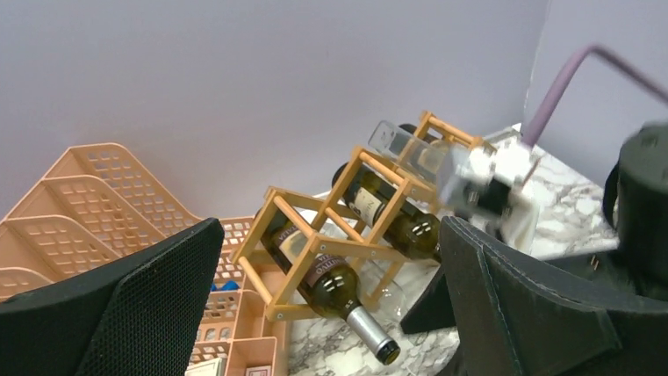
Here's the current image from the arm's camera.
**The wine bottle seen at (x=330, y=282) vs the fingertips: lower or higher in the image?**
In the image, the wine bottle seen at (x=330, y=282) appears lower than the fingertips.

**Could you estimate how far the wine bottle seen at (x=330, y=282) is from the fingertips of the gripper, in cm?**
My estimate: 35.0 cm.

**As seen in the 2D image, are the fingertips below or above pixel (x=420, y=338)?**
In the 2D image, the fingertips are above pixel (x=420, y=338).

